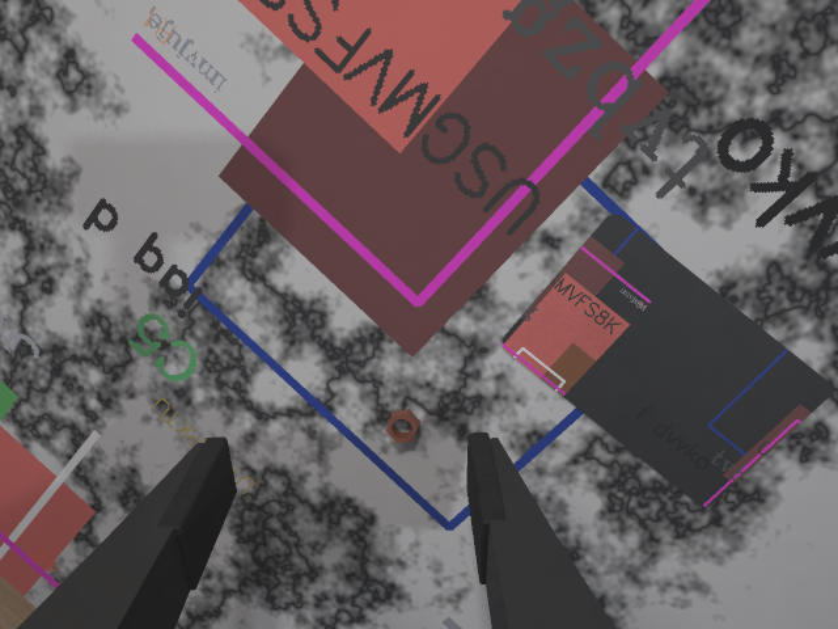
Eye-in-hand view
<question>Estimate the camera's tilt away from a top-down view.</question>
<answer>14°.</answer>
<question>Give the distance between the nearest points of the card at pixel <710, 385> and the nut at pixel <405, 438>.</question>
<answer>4 centimetres.</answer>
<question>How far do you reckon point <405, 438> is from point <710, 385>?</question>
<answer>10 centimetres.</answer>
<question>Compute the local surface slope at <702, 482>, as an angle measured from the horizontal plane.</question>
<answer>0°.</answer>
